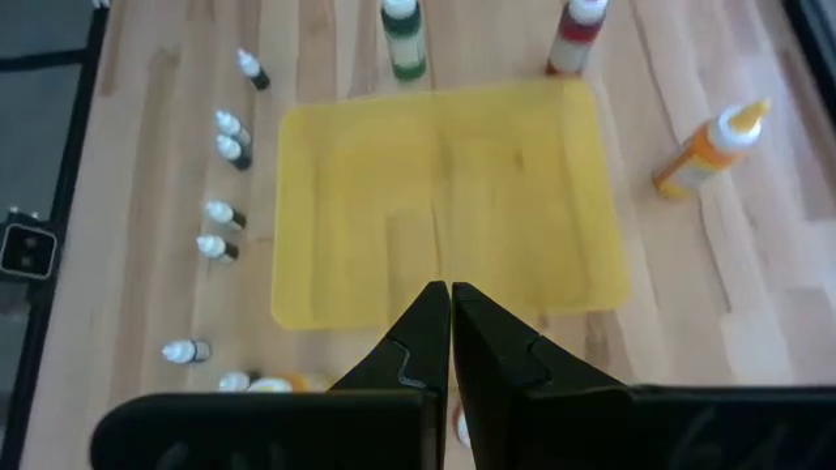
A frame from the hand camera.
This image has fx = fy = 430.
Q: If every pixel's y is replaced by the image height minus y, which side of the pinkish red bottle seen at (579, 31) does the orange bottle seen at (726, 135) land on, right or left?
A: right
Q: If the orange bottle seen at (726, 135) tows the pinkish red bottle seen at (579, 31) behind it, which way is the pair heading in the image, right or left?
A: right
